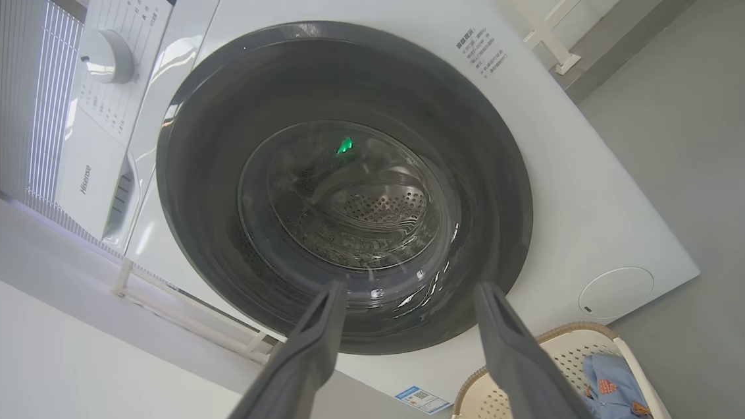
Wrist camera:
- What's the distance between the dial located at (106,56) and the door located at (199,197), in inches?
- 6.7 in
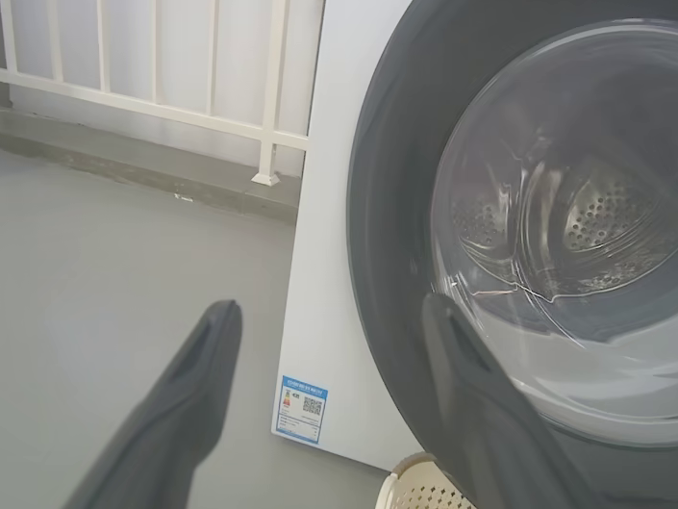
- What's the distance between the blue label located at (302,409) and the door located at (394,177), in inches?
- 14.0 in
